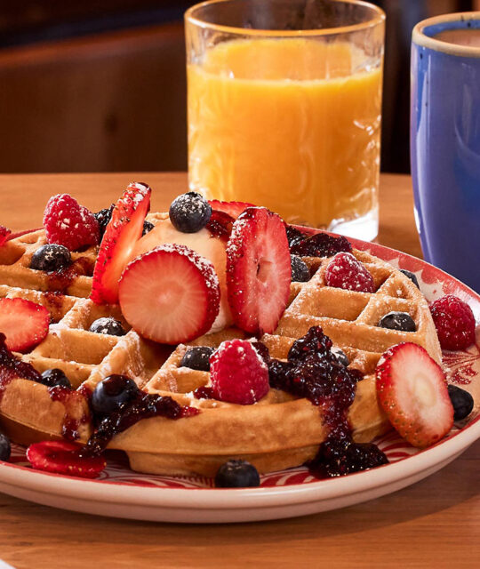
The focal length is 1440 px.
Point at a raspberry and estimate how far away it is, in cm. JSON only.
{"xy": [238, 373], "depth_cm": 43.0}
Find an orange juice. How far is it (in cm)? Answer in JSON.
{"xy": [287, 127], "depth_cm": 61.4}
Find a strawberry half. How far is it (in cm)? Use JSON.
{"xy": [258, 270], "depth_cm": 48.1}
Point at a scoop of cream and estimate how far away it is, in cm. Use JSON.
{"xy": [202, 249], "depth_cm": 48.6}
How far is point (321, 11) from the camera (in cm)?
65.9
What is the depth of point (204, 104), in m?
0.63
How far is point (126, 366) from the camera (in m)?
0.46
